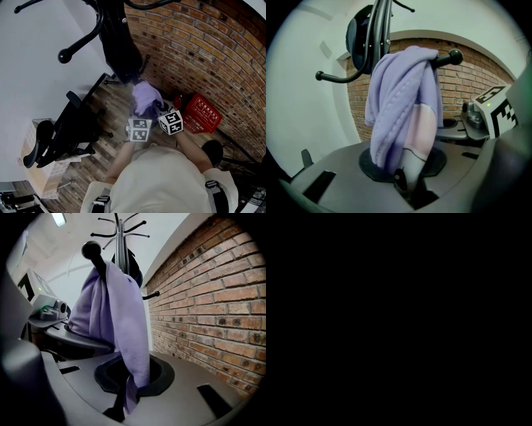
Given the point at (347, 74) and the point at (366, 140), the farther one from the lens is the point at (366, 140).
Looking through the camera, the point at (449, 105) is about 468 mm away.
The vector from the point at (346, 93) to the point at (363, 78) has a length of 356 mm.
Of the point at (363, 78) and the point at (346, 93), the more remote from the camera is the point at (346, 93).
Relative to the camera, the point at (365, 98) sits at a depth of 631 mm.
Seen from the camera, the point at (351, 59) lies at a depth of 552 mm.
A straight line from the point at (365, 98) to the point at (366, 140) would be 661 mm long.
